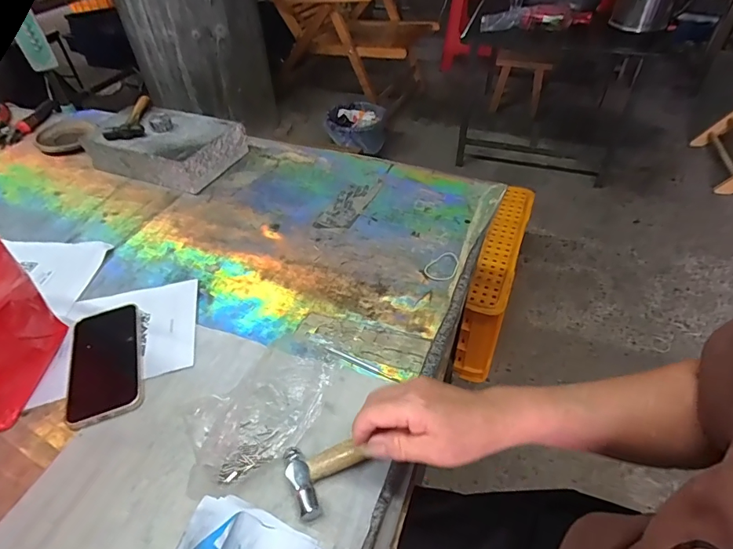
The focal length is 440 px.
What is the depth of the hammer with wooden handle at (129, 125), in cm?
77.6
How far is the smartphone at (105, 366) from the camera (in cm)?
48.7
